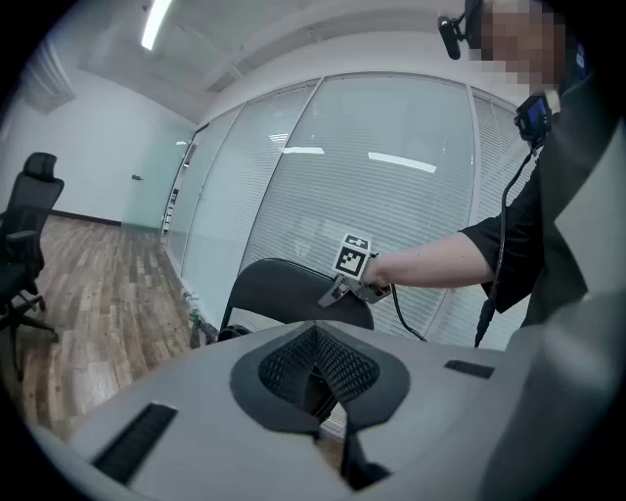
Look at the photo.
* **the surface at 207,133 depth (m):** 1.75
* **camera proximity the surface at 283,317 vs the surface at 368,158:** surface at 283,317
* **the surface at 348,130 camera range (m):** 0.73
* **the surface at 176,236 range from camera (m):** 1.71
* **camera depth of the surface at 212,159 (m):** 1.43
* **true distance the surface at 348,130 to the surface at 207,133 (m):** 2.56
